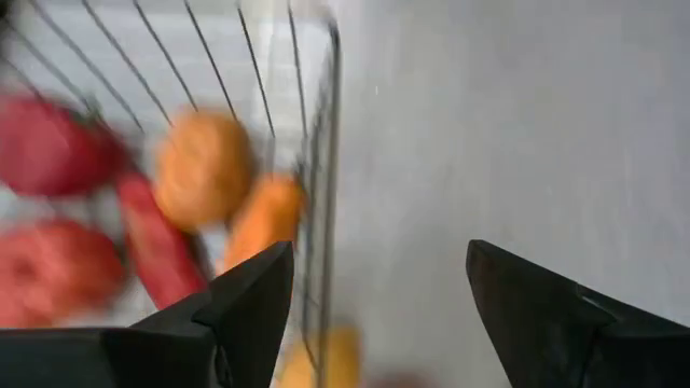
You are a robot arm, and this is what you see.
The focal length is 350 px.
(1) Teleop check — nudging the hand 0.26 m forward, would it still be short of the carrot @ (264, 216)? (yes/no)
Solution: no
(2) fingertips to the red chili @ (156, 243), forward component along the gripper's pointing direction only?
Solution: Close to 0.130 m.
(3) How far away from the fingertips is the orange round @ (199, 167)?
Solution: Roughly 0.176 m.
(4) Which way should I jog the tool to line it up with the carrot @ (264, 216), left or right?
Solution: Easy: left.
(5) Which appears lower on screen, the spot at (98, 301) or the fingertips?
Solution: In the image, the spot at (98, 301) appears lower than the fingertips.
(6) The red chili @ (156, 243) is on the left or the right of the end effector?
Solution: The answer is left.
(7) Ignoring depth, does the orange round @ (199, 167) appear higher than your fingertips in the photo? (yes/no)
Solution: Yes.
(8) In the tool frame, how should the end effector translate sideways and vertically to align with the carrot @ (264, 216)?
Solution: You'd move 0.071 m left and 0.044 m down.
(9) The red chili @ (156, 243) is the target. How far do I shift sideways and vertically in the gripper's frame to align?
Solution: It's 0.150 m left and 0.062 m down.
